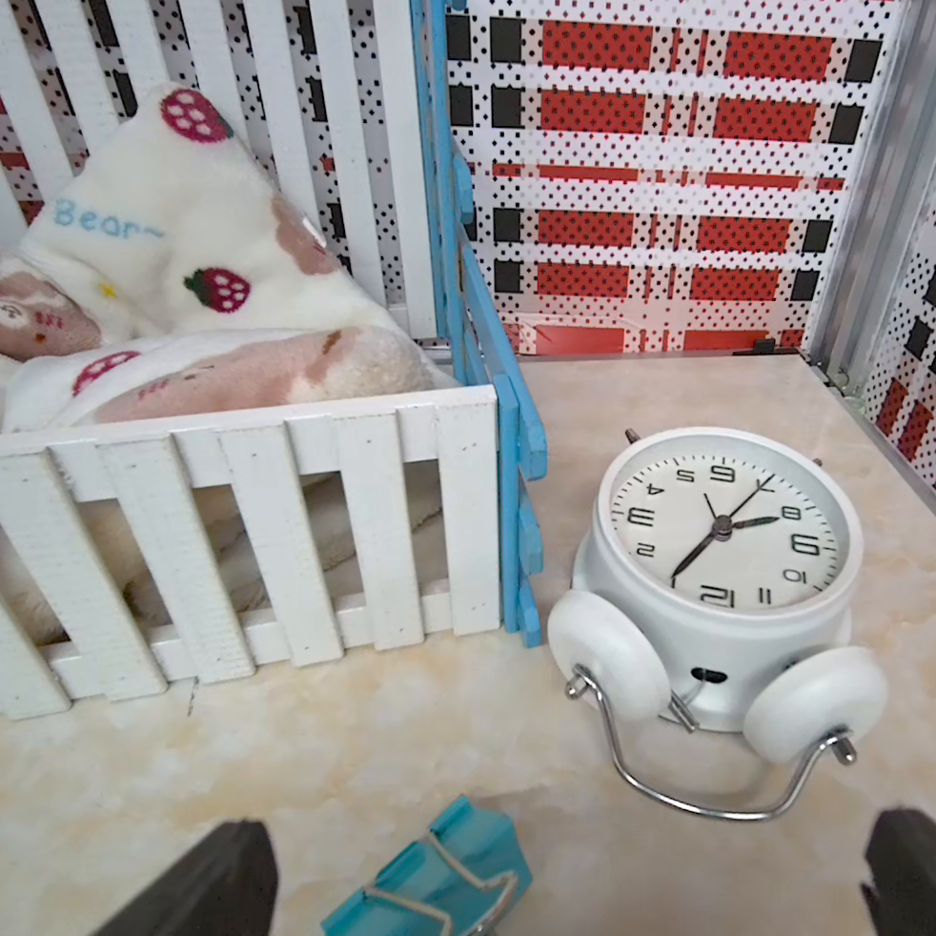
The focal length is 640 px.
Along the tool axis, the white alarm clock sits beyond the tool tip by 113 mm.
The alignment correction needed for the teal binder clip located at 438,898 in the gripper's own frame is 34 mm to the left and 77 mm down.
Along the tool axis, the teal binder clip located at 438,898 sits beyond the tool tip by 46 mm.
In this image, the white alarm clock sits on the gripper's right.
